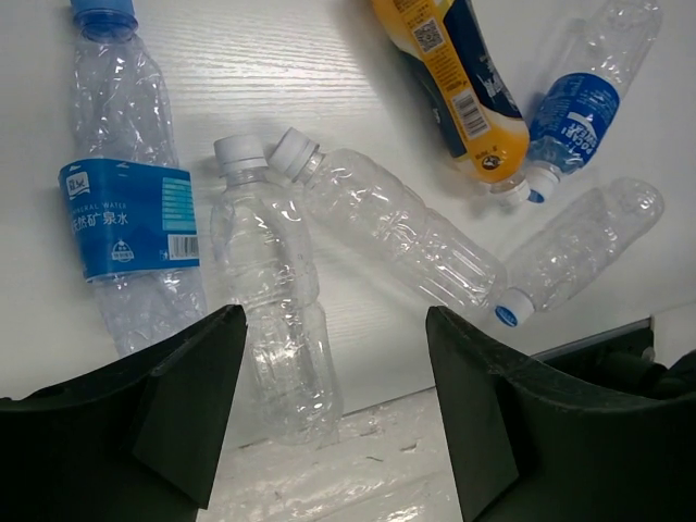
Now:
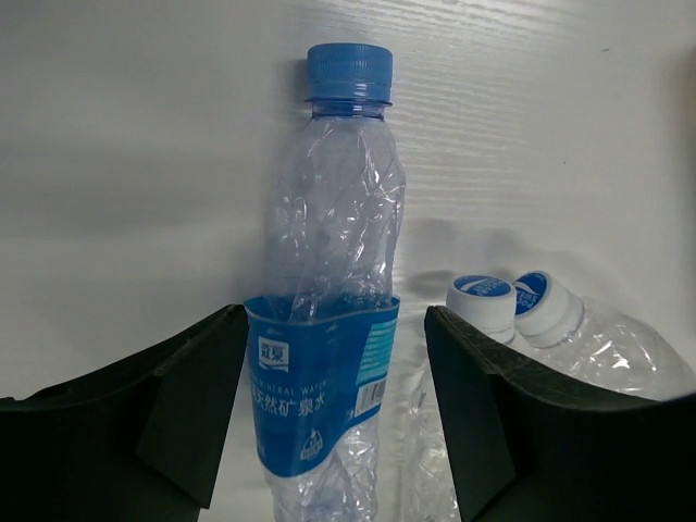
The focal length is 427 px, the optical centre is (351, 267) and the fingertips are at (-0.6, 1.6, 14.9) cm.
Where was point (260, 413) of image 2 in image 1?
[78, 237]
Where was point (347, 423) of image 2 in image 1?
[162, 262]
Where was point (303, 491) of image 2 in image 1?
[122, 288]
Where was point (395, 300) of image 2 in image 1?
[183, 169]
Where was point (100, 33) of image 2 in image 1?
out of view
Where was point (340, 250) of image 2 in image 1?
[126, 128]
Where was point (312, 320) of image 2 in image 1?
[103, 156]
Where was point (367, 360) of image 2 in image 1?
[168, 210]
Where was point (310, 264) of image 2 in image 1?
[104, 139]
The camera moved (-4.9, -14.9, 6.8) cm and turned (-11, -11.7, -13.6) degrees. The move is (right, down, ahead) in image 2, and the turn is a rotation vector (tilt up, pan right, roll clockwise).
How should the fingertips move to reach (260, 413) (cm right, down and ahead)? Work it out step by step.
Same point in image 1: (78, 237)
Lens distortion: small
With the camera's turn undone = (78, 237) rotated by (11, 11.7, 13.6) degrees = (201, 109)
Shift in y = 109 − 413 = -304 px
Pixels from centre = 109 − 267 = -158 px
Depth = (focal length × move down − pixels from centre × move ahead) ÷ shift = (427 × (-14.9) − (-158) × 6.8) ÷ (-304) = (-6362.3 − (-1074.4)) ÷ (-304) = -5287.9 ÷ (-304) = 17.4 cm
Right of the camera = (x − centre x) × depth ÷ focal length = (260 − 351) × 17.4 ÷ 427 = -3.7 cm
Down from the camera = (y − centre y) × depth ÷ focal length = (413 − 267) × 17.4 ÷ 427 = 5.9 cm
From the fingertips = (right, down, depth) − fingertips = (-3.7, 5.9, 17.4) − (-0.6, 1.6, 14.9) = (-3.1, 4.3, 2.5) cm
Would the fingertips close on that exact spot? no
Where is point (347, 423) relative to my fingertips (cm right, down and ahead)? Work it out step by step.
Same point in image 1: (162, 262)
Lens distortion: small
With the camera's turn undone = (162, 262) rotated by (11, 11.7, 13.6) degrees = (270, 149)
Shift in y = 149 − 423 = -274 px
Pixels from centre = 149 − 267 = -118 px
Depth = (focal length × move down − pixels from centre × move ahead) ÷ shift = (427 × (-14.9) − (-118) × 6.8) ÷ (-274) = (-6362.3 − (-802.4)) ÷ (-274) = -5559.9 ÷ (-274) = 20.3 cm
Right of the camera = (x − centre x) × depth ÷ focal length = (347 − 351) × 20.3 ÷ 427 = -0.2 cm
Down from the camera = (y − centre y) × depth ÷ focal length = (423 − 267) × 20.3 ÷ 427 = 7.4 cm
From the fingertips = (right, down, depth) − fingertips = (-0.2, 7.4, 20.3) − (-0.6, 1.6, 14.9) = (0.4, 5.8, 5.4) cm
Would the fingertips close on that exact spot? no
